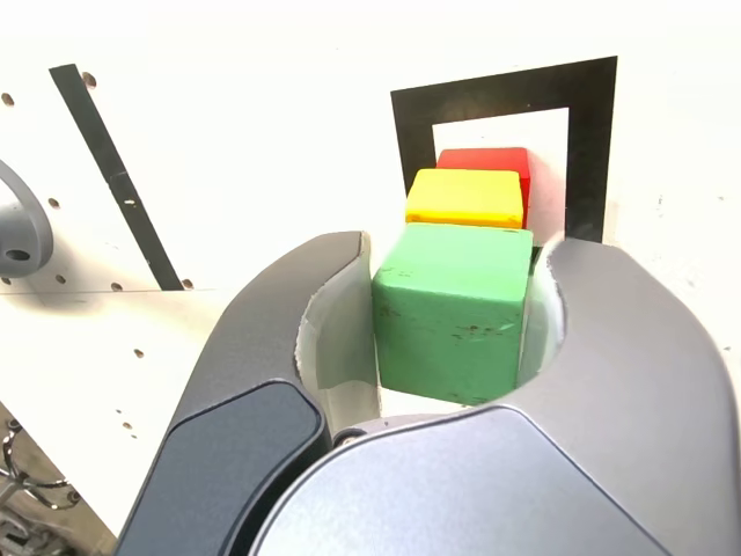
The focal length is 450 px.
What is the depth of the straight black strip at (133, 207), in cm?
26.9
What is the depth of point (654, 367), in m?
0.066
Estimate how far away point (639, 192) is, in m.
0.214
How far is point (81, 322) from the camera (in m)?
0.371
